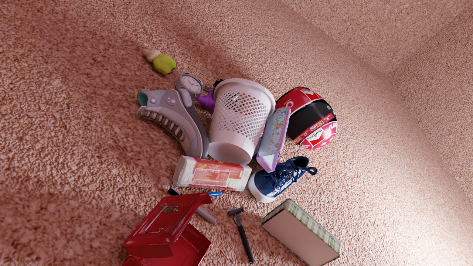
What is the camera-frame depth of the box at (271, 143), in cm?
104.8
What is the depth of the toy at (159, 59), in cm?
112.9
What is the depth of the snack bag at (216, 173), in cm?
90.5
